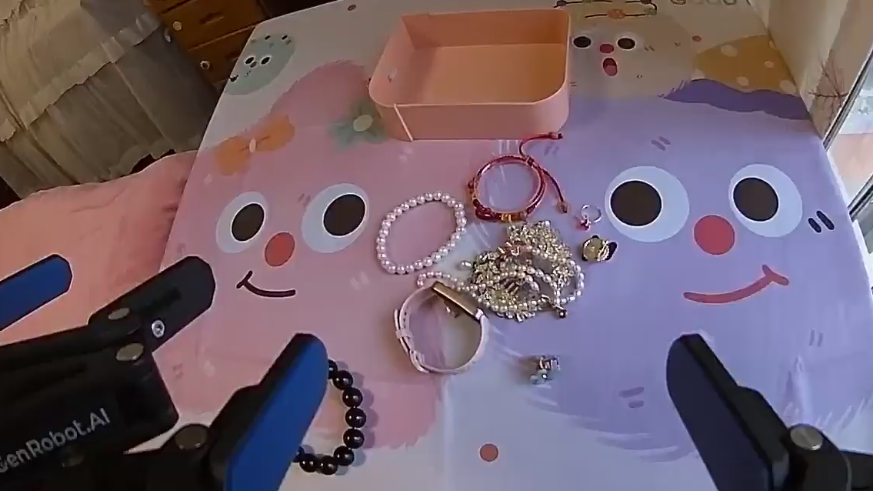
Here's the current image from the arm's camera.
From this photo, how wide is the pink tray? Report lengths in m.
0.184m.

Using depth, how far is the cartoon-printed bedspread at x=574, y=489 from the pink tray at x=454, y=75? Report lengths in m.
0.381m.

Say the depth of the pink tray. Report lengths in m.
0.458m.

